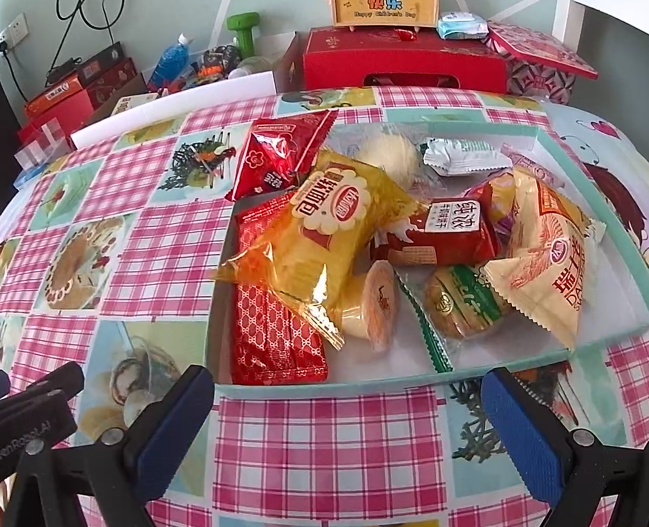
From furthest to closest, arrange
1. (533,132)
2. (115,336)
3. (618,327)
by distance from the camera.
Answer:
(533,132) → (115,336) → (618,327)

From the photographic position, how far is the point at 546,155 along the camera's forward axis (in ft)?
0.860

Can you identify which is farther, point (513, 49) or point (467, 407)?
point (513, 49)

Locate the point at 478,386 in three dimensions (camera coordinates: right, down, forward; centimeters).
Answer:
(8.7, 7.0, 16.0)

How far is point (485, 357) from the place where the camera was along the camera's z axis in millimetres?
165

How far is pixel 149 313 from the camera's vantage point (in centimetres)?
21.8

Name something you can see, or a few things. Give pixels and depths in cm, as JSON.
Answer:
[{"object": "shallow mint-green cardboard tray", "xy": [617, 229], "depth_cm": 17.6}, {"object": "red patterned flat sachet", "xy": [271, 329], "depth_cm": 17.9}, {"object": "pink-check oilcloth table", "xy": [329, 434], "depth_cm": 15.7}]

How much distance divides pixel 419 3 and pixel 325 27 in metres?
0.213

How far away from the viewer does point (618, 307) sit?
6.33 inches

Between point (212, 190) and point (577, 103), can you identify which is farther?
point (577, 103)

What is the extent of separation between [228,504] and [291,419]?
64mm

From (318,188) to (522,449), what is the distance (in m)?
0.135

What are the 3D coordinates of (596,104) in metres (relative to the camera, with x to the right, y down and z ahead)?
(0.782, -0.480, 0.606)

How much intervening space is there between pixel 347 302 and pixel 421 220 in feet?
0.222

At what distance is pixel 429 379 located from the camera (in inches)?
5.43

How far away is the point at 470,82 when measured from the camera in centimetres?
42.9

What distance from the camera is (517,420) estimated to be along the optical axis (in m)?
0.071

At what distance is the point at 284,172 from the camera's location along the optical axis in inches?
8.08
